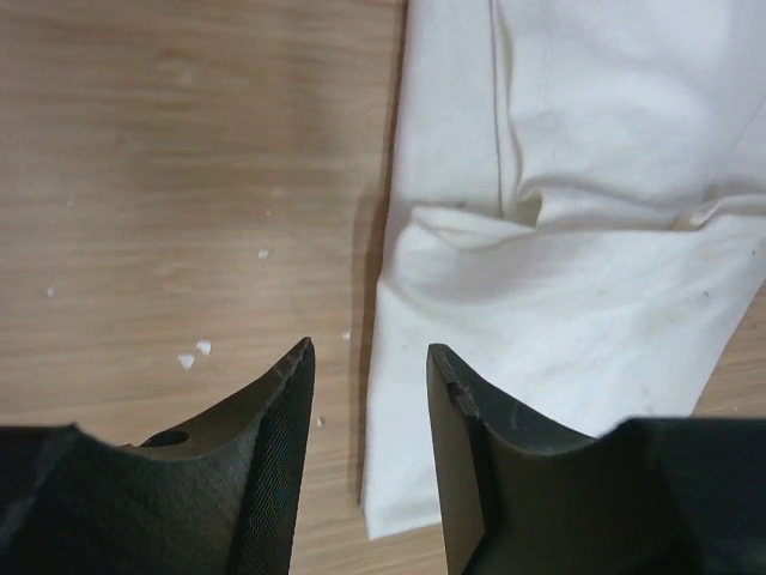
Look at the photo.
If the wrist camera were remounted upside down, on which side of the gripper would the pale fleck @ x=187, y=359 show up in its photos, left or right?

Right.

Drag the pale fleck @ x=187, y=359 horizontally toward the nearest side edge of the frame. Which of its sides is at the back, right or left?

Right.

